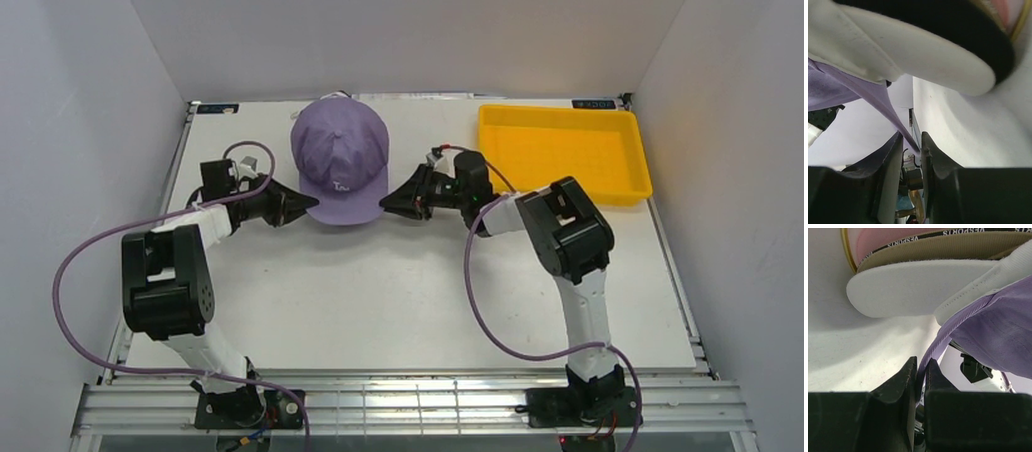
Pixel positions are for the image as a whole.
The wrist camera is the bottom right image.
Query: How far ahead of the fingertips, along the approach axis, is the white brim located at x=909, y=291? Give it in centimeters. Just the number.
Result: 3.0
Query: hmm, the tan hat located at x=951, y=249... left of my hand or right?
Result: right
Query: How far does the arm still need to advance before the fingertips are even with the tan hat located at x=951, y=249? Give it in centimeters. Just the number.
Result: 2.6
